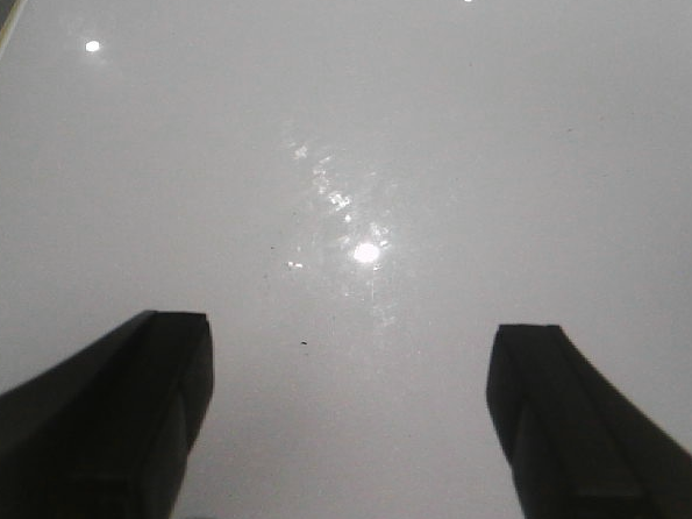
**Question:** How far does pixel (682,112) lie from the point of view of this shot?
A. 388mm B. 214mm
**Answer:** A.

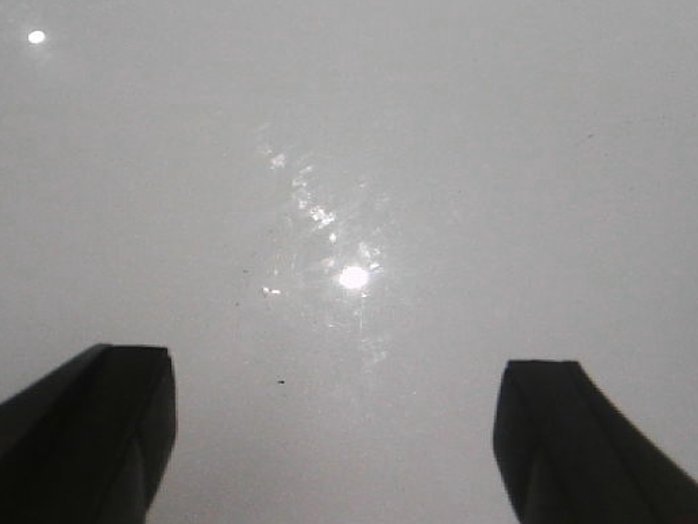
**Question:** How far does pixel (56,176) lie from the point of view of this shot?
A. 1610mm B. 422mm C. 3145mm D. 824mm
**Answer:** B.

